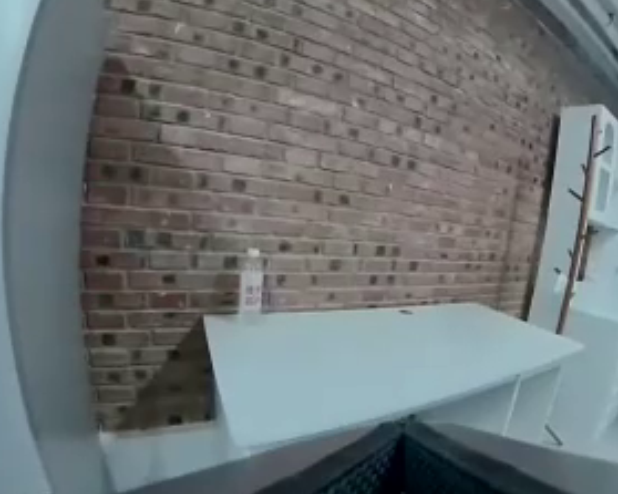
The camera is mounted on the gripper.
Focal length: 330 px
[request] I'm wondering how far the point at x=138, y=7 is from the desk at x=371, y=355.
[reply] 44.8 inches
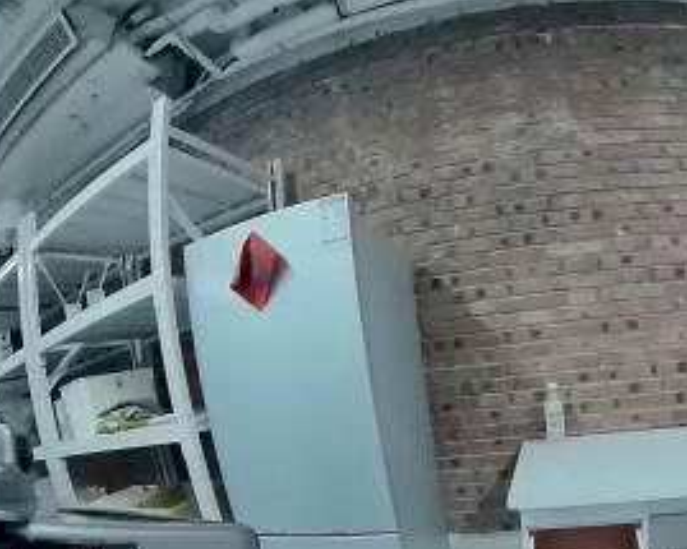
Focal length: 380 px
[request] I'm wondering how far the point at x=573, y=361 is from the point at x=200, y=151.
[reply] 61.5 inches
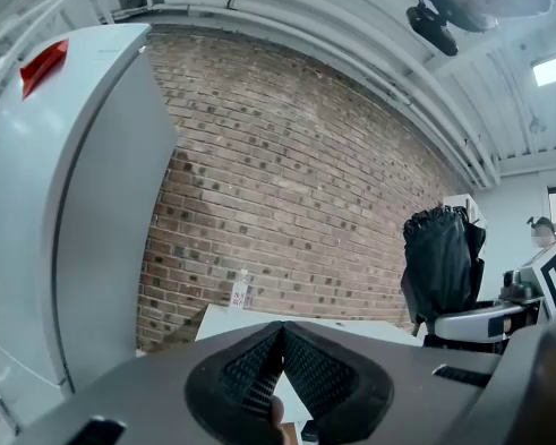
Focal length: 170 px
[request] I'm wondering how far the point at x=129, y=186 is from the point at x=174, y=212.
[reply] 12.2 inches
